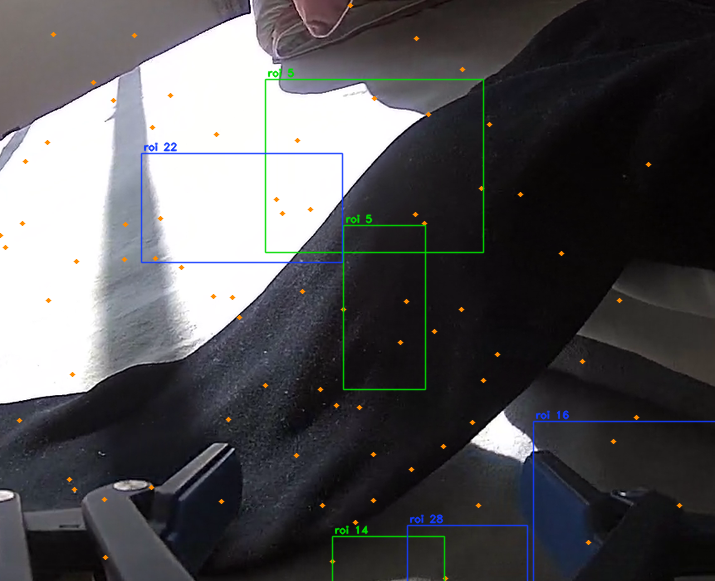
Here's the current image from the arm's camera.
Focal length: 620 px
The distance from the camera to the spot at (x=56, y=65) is two thousand one hundred sixty-two millimetres.
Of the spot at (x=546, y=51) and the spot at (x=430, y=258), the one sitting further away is the spot at (x=546, y=51).
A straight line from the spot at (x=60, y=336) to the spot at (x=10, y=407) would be sixty-nine millimetres long.
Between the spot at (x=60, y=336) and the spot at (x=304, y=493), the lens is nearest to the spot at (x=304, y=493).
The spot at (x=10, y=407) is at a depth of three hundred thirty millimetres.
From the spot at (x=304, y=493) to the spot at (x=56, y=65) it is two thousand four hundred ninety-two millimetres.
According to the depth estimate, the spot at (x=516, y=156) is one hundred fifty-six millimetres from the camera.
